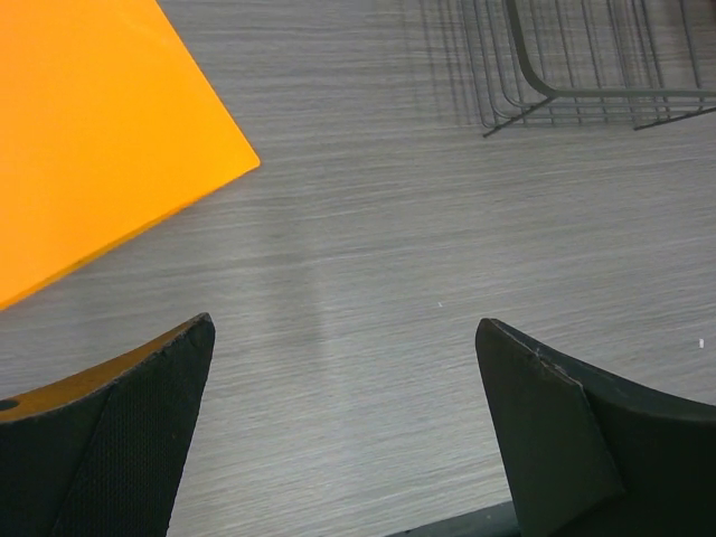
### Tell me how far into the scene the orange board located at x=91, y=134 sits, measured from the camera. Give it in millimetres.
322 mm.

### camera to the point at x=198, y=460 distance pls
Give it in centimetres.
31.9 cm.

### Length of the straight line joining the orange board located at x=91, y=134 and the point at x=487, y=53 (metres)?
0.350 m.

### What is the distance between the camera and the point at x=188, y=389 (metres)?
0.124 m.

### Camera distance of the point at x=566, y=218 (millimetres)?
415 mm.

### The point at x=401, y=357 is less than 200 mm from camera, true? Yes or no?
No.

